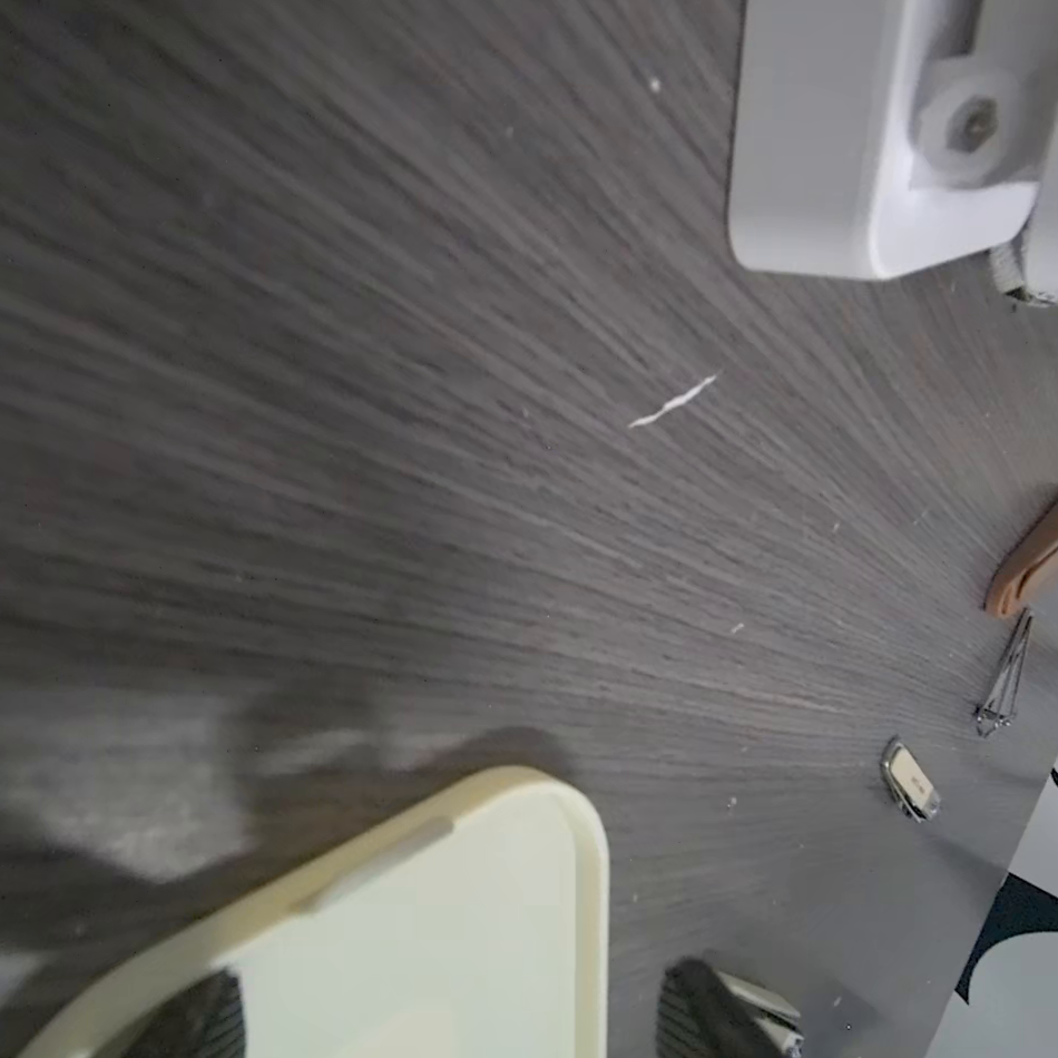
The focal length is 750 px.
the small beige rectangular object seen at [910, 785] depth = 28.3 cm.
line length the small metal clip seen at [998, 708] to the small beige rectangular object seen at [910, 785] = 11.9 cm.
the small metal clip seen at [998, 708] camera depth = 35.9 cm.
